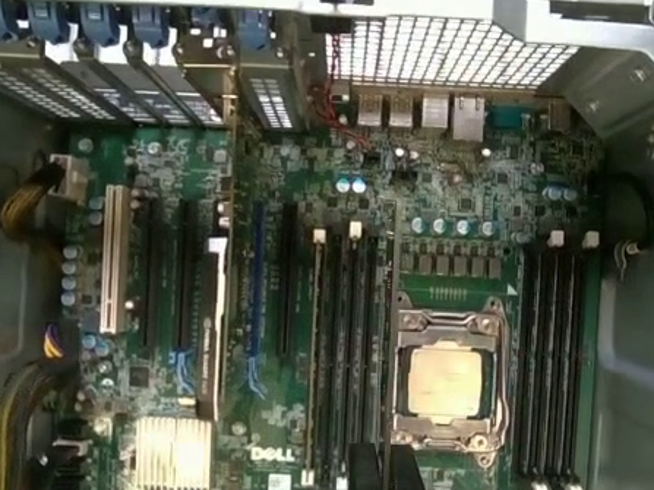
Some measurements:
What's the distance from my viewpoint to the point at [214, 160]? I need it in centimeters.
approximately 35.1 centimetres

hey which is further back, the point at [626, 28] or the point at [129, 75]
the point at [129, 75]

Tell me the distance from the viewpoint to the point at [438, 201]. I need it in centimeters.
approximately 34.6 centimetres

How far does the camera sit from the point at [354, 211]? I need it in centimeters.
approximately 34.7 centimetres

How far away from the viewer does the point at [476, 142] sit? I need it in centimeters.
approximately 32.4 centimetres

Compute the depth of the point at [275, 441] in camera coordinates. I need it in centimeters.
approximately 34.1 centimetres

